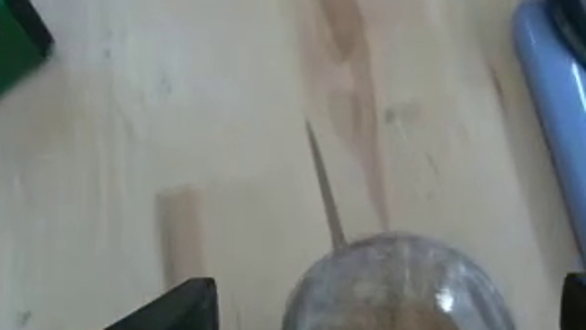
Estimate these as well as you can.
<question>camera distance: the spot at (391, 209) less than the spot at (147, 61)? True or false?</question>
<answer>True.</answer>
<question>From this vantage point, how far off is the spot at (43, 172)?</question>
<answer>7.0 inches from the camera.</answer>
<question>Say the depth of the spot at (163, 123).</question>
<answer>The spot at (163, 123) sits about 7.2 inches away.</answer>
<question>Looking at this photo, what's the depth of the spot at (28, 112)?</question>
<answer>It's 7.3 inches away.</answer>
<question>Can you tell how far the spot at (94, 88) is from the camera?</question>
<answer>7.4 inches, roughly.</answer>
